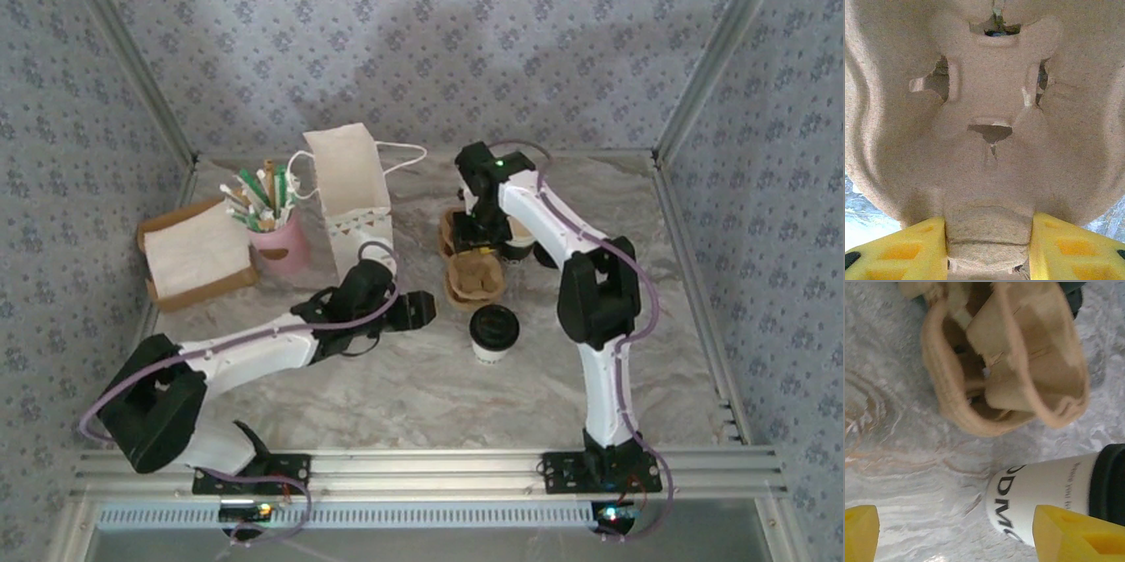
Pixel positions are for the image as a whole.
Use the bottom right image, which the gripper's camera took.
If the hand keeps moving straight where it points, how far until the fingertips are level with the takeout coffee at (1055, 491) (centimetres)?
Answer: It's 6.9 centimetres.
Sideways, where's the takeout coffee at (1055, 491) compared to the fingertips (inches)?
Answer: Maybe 2.6 inches right.
